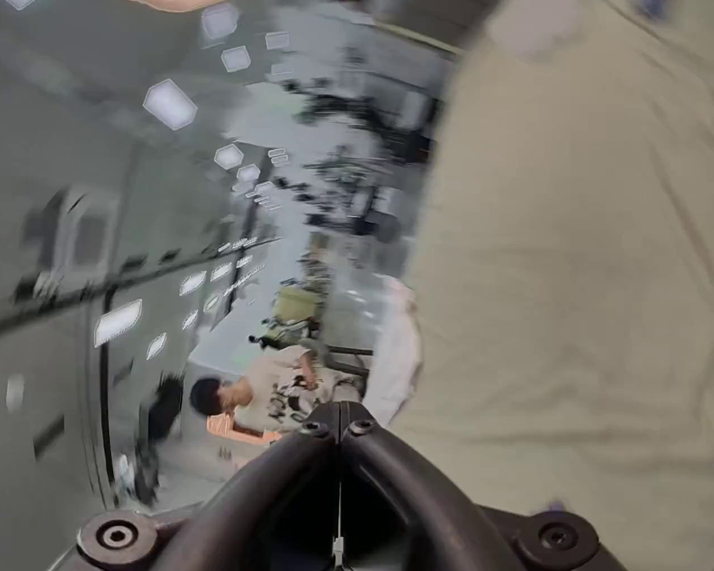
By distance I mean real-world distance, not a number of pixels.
distance between the point at <360, 380> and the point at <515, 28>: 149.0cm
the point at <581, 176> range from camera: 37.7cm
the point at <267, 9> distance from viewpoint: 211.5cm
lens-to-point at <376, 401> distance: 116.0cm
farther from camera (the point at <515, 28> vs the point at <360, 380>): The point at <360, 380>
more remote of the point at <529, 157> and the point at <318, 168>: The point at <318, 168>
distance between the point at <318, 168> and the point at <581, 176>: 422.4cm
